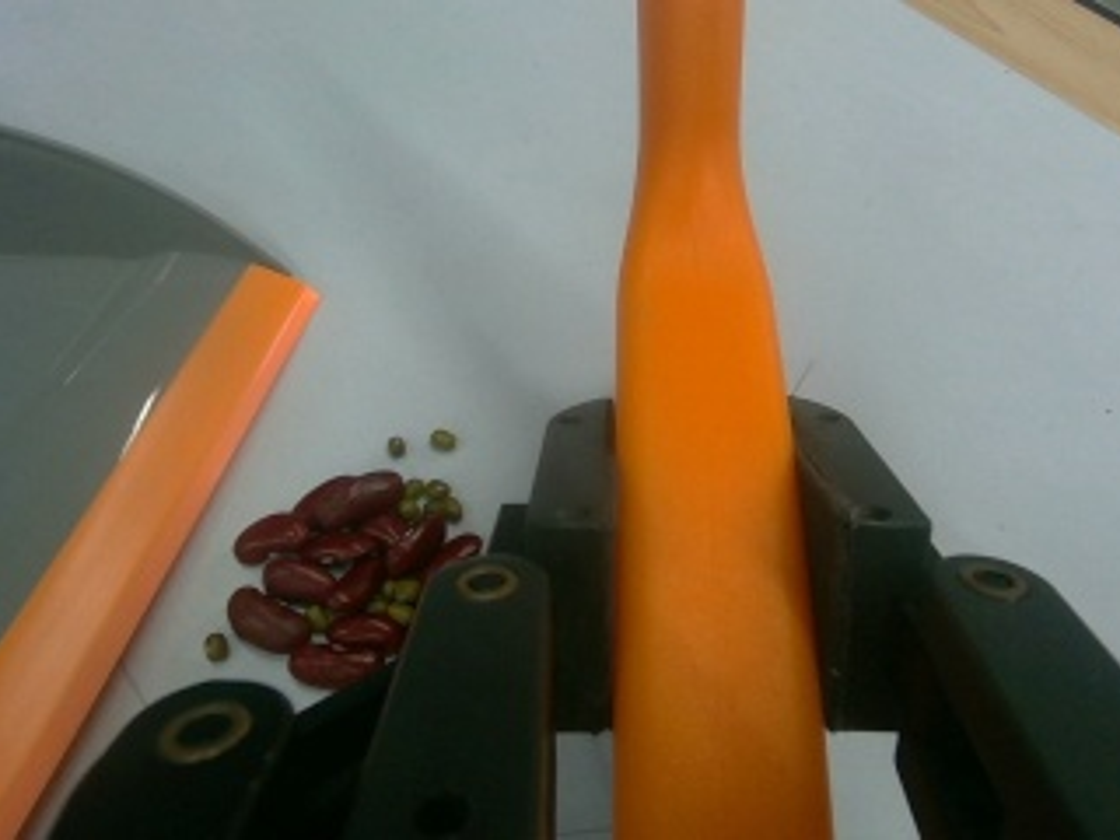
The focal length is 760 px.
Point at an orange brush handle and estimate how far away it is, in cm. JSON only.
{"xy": [715, 719], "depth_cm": 7.6}
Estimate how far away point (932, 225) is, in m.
0.212
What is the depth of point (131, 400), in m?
0.163
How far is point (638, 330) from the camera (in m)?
0.106
